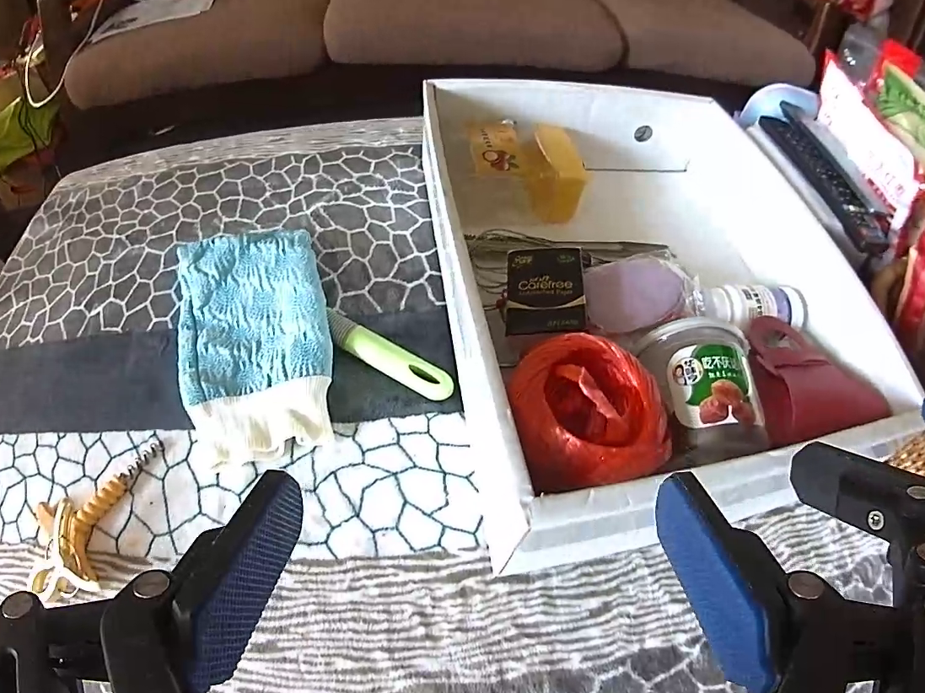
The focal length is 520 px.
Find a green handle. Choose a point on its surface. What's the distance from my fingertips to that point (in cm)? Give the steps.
Where the fingertips would meet: at (476, 474), depth ≈ 13.1 cm
Green handle: at (366, 345), depth ≈ 36.1 cm
Ahead = object depth - fingertip depth = 36.1 - 13.1 = 23.0 cm
Right of the fingertips ≈ -7.8 cm
Down from the fingertips ≈ -3.0 cm
Distance = √(ahead² + right² + down²) = √(23.0² + (-7.8)² + (-3.0)²) = 24.5 cm
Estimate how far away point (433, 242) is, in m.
0.449
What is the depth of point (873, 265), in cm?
43.4
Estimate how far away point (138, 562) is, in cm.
26.0
